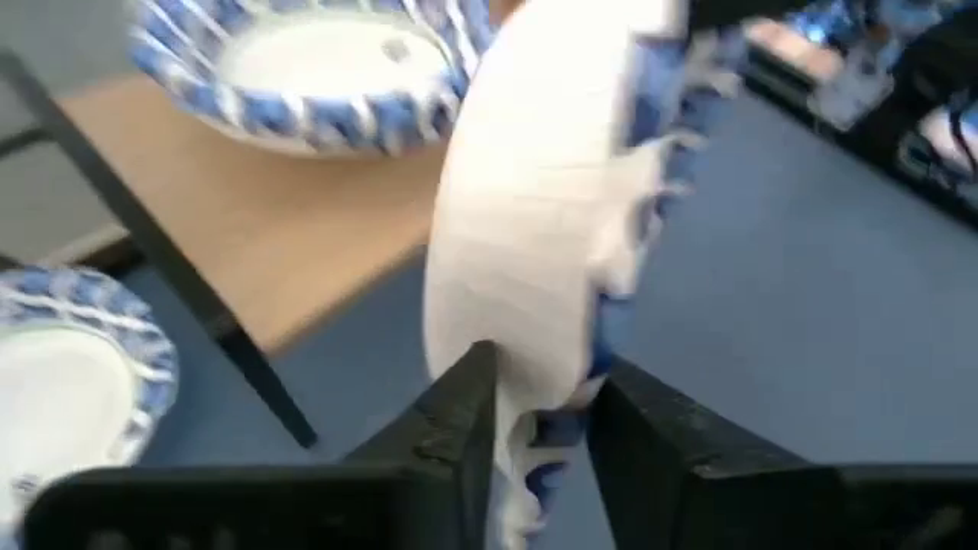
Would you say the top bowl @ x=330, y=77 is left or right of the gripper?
left
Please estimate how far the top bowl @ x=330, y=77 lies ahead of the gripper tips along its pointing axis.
0.21 m
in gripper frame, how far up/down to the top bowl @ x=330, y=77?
up 0.07 m
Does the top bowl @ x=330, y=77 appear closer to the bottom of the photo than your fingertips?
no
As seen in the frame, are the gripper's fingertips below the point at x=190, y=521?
no
